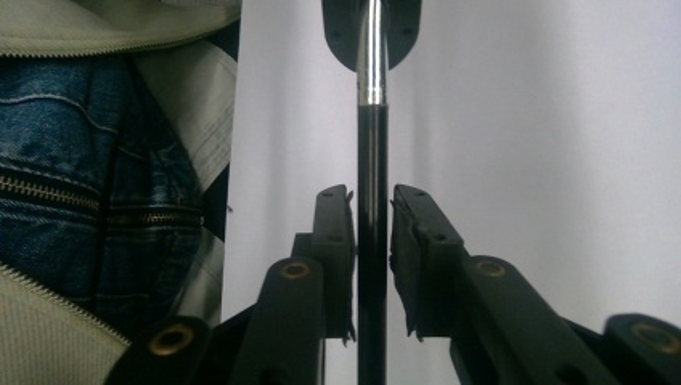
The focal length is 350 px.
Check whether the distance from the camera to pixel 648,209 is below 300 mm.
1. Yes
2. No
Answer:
1
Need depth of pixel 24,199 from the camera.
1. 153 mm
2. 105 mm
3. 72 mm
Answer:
1
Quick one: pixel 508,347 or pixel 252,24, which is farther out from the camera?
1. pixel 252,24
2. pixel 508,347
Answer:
1
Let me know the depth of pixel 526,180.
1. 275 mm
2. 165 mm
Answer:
2
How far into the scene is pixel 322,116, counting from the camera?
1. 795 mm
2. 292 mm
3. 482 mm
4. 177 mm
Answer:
4
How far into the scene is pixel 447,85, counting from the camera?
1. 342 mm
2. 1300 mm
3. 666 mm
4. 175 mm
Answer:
4
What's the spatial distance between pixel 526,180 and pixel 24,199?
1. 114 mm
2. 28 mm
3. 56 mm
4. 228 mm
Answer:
4
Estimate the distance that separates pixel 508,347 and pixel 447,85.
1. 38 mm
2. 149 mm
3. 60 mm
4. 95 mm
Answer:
2
